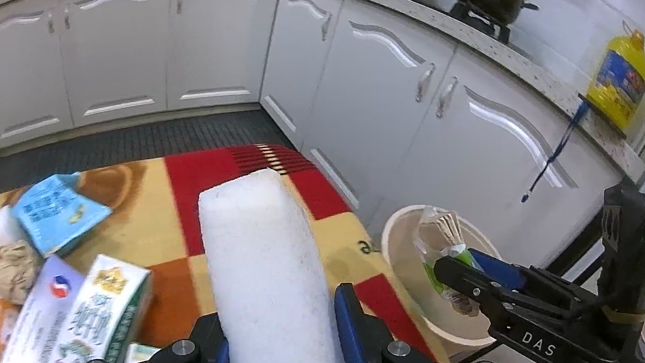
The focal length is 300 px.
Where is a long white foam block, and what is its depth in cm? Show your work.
Pixel: (270, 289)
Edges: (222, 327), (331, 299)
Size in the image = √((331 − 222)² + (327 − 299)²) = 113 px
Physical size ≈ 3.7 cm
Distance = focal length × physical size / size in the image = 300 × 3.7 / 113 = 9.8 cm
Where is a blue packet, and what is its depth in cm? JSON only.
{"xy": [54, 214], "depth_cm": 22.1}
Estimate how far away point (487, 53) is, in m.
0.444
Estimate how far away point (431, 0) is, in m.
1.004
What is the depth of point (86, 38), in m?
0.835
